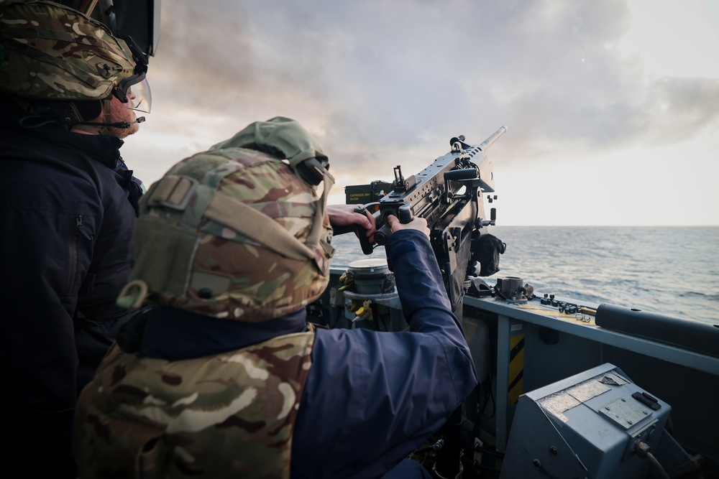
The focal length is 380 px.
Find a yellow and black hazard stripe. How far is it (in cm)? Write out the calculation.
Pixel: (515, 368)
Opposite edges: (513, 403), (518, 335)
Apparent size = √((518 − 513)² + (403 − 335)²) = 68 px
Real size ≈ 27.0 cm
Depth = focal length × real size ÷ apparent size = 380 × 27.0 ÷ 68 = 150.9 cm
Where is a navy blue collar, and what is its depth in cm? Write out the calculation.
Pixel: (208, 333)
Opposite edges: (143, 337), (305, 326)
Apparent size = √((305 − 143)² + (337 − 326)²) = 162 px
Real size ≈ 23.3 cm
Depth = focal length × real size ÷ apparent size = 380 × 23.3 ÷ 162 = 54.7 cm
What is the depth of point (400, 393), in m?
0.585
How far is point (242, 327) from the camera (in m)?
0.553
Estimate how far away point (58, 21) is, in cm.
88.0
